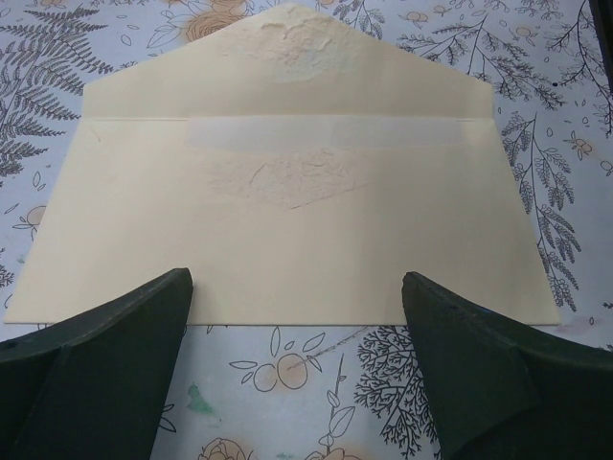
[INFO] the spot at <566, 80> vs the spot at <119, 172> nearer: The spot at <119, 172>
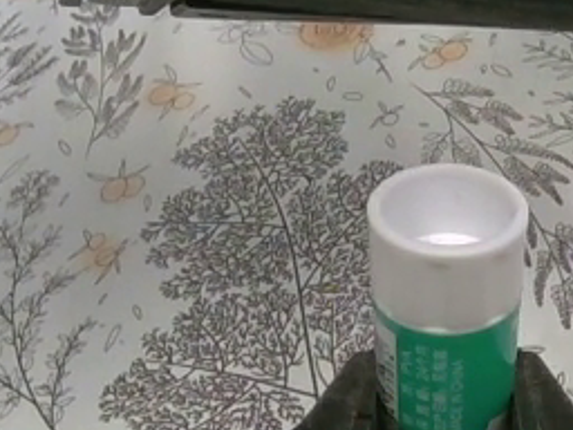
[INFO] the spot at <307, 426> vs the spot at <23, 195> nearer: The spot at <307, 426>
